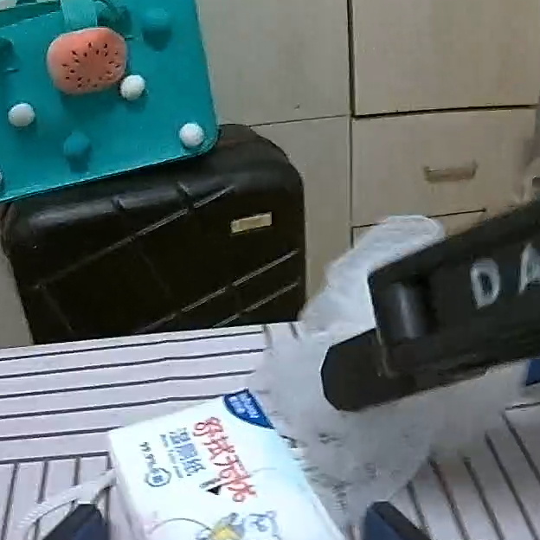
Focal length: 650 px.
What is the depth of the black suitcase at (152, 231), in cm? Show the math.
Actual span: about 34.6 cm
Edges: (3, 245), (303, 218)
Span in the image = sqrt((303 - 3)^2 + (245 - 218)^2) = 301 px
Depth = focal length * actual span / span in the image = 650 * 34.6 / 301 = 74.7 cm
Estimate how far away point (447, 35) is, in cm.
84.3
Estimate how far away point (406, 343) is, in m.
0.098
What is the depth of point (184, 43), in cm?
62.0
